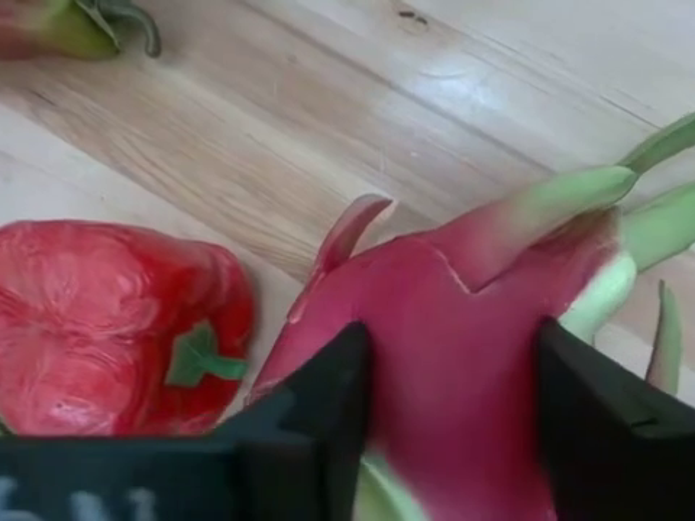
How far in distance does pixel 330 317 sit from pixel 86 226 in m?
0.077

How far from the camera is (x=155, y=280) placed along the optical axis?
0.414 feet

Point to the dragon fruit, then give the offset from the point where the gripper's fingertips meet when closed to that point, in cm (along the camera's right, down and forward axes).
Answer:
[490,333], offset (0.8, -0.5, -1.7)

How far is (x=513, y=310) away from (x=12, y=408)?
0.132 meters

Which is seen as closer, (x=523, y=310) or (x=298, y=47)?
(x=523, y=310)

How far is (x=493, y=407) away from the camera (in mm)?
86

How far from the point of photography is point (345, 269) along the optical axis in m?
0.110

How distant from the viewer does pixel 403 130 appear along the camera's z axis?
0.543 ft

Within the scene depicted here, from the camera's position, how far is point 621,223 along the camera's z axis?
0.121 m

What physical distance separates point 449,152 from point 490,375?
97 mm

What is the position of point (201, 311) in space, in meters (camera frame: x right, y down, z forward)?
(-0.043, 0.015, 0.144)

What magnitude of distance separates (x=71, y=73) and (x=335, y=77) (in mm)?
101

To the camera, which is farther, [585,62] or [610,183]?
[585,62]

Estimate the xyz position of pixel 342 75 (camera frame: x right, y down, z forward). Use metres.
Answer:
(-0.001, -0.066, 0.168)

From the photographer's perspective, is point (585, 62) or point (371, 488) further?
point (585, 62)

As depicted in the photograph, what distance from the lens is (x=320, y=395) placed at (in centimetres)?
7.1

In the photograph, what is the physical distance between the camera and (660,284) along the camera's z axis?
0.497 feet

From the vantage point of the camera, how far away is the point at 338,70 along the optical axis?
0.552ft
